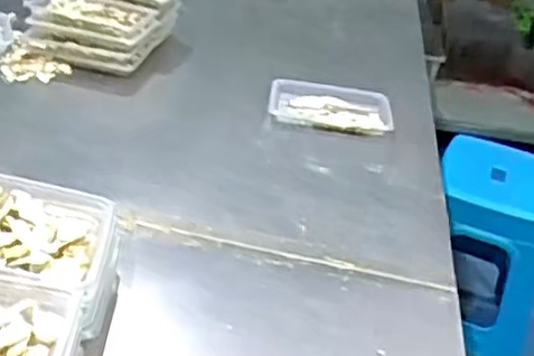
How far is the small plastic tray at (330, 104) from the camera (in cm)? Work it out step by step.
Edges: (268, 98), (392, 116)
True span ≈ 21.5 cm
Span in the image = √((392 − 268)² + (116 − 98)²) = 125 px
Focal length ≈ 720 px
Depth = focal length × true span ÷ span in the image = 720 × 21.5 ÷ 125 = 123.8 cm
